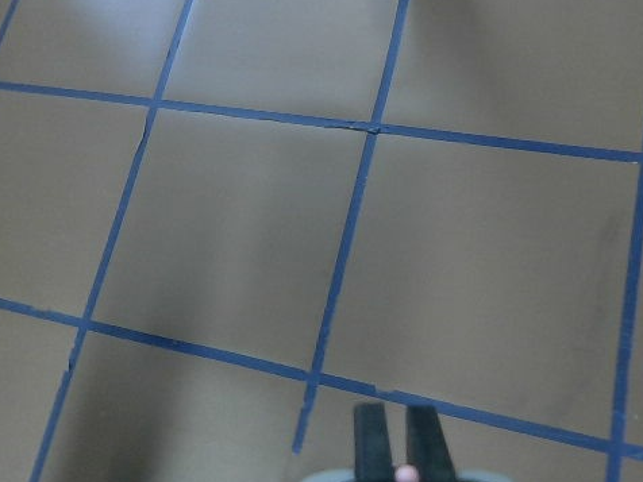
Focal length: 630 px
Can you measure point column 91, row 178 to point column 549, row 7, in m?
0.494 m
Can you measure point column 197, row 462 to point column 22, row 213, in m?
0.333 m
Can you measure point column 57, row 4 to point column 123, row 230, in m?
0.314 m
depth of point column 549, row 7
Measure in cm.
58.0 cm
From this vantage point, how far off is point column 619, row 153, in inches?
20.8 in
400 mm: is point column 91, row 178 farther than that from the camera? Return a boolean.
true
